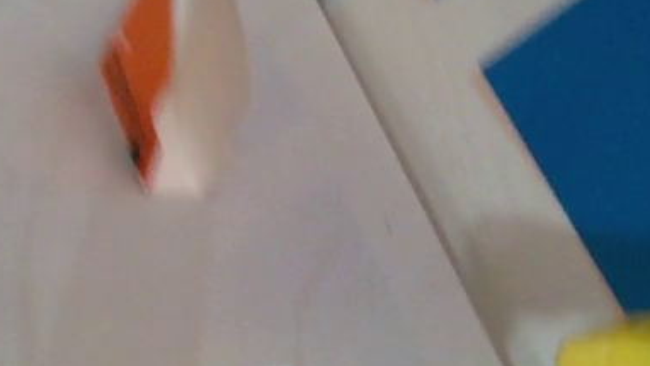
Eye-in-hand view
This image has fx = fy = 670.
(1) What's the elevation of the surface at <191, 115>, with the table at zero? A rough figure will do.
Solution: roughly 7 cm
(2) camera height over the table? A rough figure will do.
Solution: roughly 36 cm
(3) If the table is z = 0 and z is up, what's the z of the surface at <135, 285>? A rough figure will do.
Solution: roughly 0 cm
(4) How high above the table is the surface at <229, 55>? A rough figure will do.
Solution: roughly 11 cm
